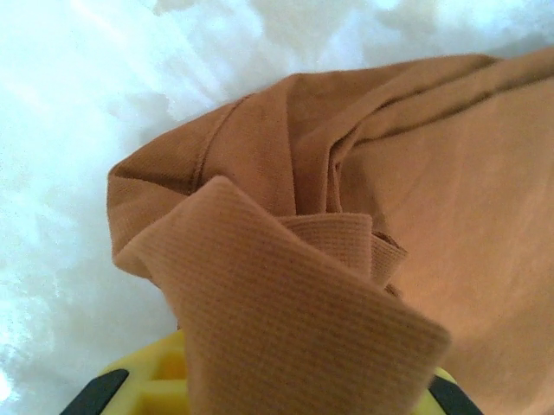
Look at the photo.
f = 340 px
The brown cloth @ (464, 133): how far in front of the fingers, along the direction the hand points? 7.8 centimetres
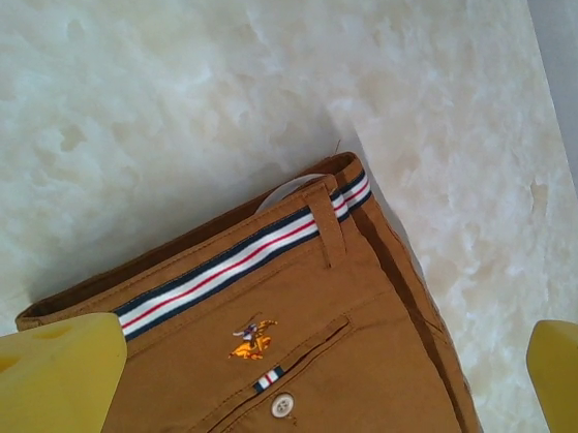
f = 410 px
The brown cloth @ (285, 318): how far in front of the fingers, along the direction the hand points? 11.9 centimetres
